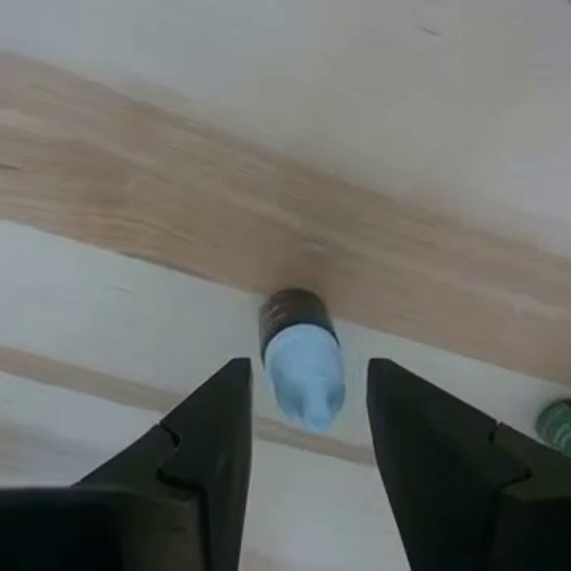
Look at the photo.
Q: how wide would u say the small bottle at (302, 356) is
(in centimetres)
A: 1.7 cm.
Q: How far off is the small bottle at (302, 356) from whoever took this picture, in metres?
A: 0.118 m.
